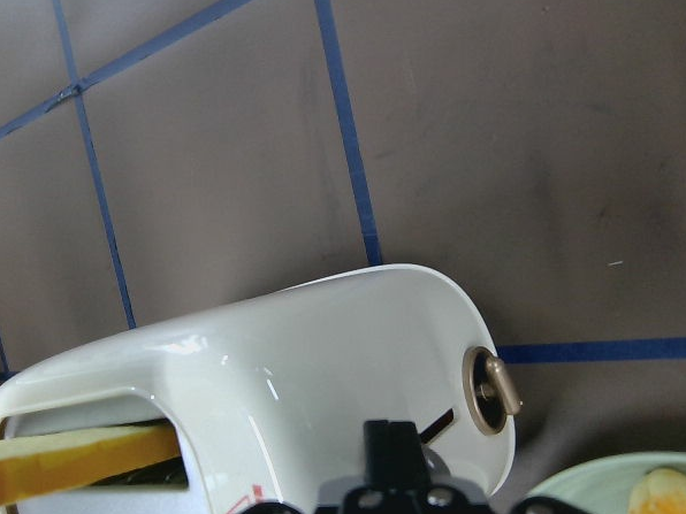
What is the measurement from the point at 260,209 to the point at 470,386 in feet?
0.616

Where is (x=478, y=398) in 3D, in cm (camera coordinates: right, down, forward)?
(5.9, 6.2, 23.1)

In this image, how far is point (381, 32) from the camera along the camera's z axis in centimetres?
28.5

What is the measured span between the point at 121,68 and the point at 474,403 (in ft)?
1.141

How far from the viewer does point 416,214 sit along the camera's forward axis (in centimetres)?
29.3

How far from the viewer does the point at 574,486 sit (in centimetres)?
25.5

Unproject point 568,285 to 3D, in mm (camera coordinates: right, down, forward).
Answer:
(110, 14, 257)

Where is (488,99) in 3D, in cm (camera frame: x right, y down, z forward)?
(7.2, -7.8, 26.1)

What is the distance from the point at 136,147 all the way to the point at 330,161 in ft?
0.581

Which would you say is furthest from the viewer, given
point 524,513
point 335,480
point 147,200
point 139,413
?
point 147,200

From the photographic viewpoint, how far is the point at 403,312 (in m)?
0.222

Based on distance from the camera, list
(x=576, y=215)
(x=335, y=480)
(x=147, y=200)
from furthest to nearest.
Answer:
(x=147, y=200) → (x=576, y=215) → (x=335, y=480)

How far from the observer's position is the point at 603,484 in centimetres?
25.1

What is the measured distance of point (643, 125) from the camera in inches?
8.96

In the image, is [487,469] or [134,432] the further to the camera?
[487,469]

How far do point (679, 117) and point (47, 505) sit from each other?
32.5cm

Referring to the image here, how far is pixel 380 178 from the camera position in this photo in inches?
11.84

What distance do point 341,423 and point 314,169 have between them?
18.8 centimetres

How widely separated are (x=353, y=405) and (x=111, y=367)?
3.47 inches

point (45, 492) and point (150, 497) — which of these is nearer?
point (45, 492)

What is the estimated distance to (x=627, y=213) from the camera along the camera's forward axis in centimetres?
23.7

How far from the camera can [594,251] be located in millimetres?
247

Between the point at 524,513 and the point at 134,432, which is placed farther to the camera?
the point at 134,432
